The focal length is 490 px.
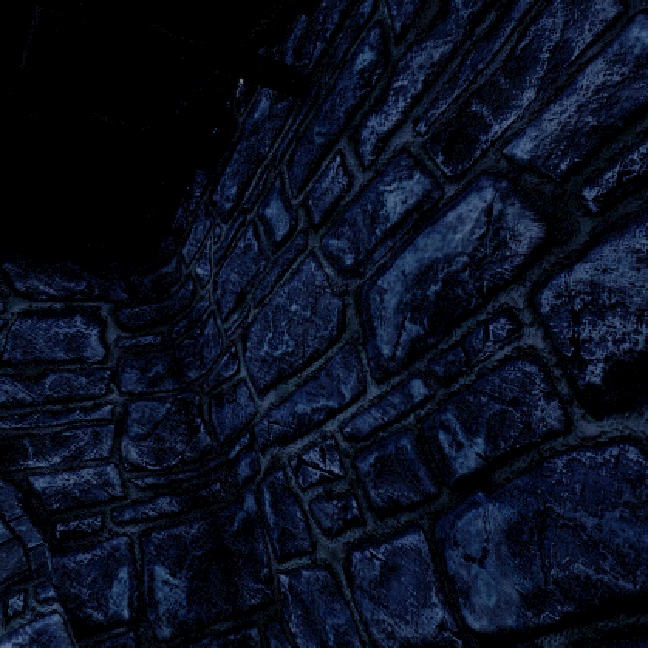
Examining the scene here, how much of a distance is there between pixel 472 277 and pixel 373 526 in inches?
58.7

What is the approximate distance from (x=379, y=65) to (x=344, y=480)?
7.79 ft

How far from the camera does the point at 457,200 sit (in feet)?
7.73

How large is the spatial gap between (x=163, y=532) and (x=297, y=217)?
2.70 m

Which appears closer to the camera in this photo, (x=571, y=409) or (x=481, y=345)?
(x=571, y=409)

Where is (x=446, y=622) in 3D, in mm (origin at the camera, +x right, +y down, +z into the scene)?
(593, 1453, 2358)

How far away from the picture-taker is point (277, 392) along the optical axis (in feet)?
11.6

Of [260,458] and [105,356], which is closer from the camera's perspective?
[260,458]

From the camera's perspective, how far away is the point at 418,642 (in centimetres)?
249

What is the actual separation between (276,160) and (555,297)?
230 centimetres

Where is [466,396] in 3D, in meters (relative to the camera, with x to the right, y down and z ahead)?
(0.66, 0.34, 2.29)

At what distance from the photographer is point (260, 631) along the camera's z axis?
3.61 meters

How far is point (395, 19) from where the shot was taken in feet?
8.81

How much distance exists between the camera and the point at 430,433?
2452 millimetres

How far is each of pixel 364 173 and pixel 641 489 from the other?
203cm

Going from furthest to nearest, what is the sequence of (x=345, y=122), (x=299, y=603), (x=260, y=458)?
(x=260, y=458), (x=299, y=603), (x=345, y=122)

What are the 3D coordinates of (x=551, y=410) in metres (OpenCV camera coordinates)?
(0.91, 0.35, 1.98)

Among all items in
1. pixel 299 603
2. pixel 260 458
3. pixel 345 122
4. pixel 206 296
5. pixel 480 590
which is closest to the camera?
pixel 480 590

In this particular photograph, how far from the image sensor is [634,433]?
175cm

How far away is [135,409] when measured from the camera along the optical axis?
435cm

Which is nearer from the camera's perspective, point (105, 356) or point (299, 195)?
point (299, 195)

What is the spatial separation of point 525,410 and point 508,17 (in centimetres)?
167

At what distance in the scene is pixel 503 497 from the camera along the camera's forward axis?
214 centimetres
